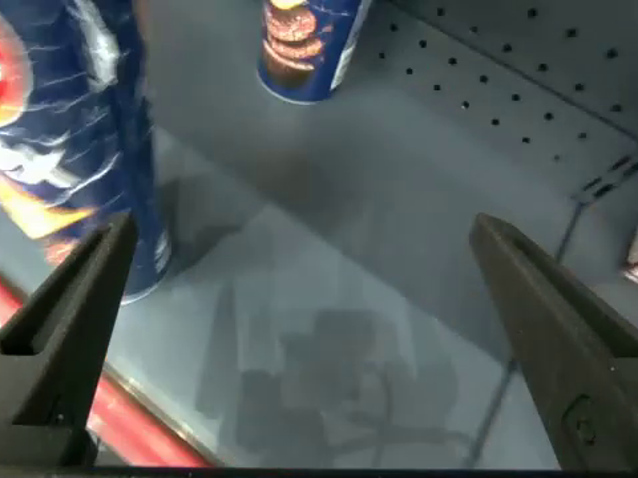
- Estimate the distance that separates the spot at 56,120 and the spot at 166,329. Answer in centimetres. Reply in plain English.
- The spot at 56,120 and the spot at 166,329 are 15.3 cm apart.
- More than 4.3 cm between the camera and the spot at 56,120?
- Yes
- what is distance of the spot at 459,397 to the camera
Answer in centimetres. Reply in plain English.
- The estimated depth of the spot at 459,397 from the camera is 25.5 cm.
